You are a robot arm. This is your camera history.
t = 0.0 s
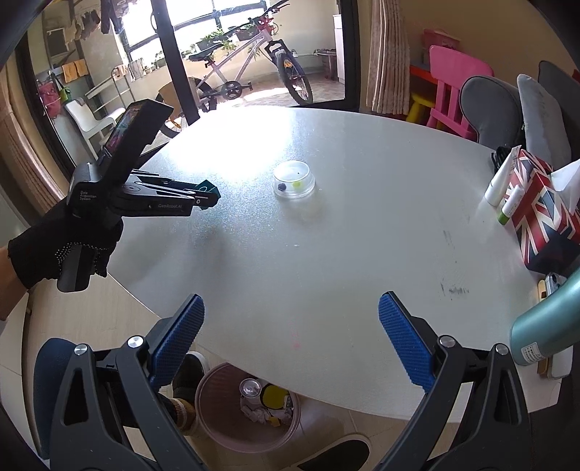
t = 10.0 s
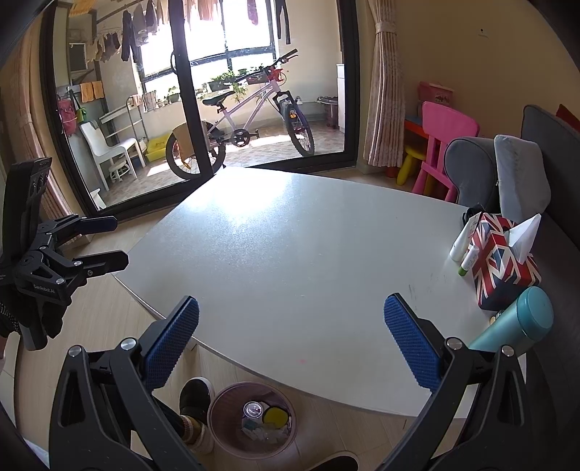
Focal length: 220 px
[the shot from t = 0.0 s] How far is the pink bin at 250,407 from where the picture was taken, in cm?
47.5

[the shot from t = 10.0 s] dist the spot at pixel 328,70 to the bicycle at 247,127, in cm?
161.8

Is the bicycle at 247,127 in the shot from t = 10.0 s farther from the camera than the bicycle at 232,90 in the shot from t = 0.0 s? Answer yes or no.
Yes.

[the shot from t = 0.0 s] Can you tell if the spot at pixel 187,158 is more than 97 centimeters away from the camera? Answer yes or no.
No.

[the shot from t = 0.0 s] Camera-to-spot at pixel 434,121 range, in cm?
89.1

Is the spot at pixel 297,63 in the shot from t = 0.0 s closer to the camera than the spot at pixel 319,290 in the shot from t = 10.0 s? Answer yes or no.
No.

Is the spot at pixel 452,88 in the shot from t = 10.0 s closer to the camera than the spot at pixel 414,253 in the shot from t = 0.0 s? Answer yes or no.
No.

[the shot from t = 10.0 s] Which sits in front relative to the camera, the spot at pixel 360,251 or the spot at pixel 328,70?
spot at pixel 360,251

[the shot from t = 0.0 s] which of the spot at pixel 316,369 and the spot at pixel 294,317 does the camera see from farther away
spot at pixel 294,317

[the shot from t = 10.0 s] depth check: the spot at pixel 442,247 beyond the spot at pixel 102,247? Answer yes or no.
No.

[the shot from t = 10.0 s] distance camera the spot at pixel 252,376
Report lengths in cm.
63.6

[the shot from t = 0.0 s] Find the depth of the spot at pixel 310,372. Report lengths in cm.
16.6

